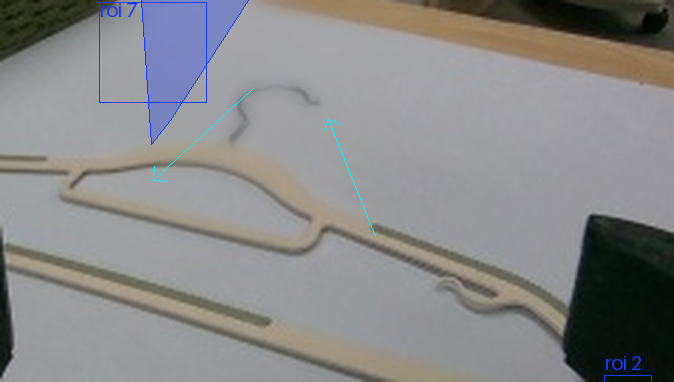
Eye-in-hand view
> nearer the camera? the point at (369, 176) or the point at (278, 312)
That's the point at (278, 312).
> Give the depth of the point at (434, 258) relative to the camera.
The depth is 29.6 cm.
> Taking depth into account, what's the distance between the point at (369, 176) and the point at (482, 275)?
Around 8.8 cm.
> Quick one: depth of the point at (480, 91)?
Maybe 41.6 cm.
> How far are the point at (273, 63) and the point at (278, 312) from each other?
Best guess: 23.5 cm.
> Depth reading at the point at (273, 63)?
45.2 cm, roughly.
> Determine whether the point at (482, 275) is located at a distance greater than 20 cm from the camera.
Yes.
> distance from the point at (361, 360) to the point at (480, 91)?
They're about 22.7 cm apart.
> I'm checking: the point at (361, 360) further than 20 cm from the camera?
Yes.
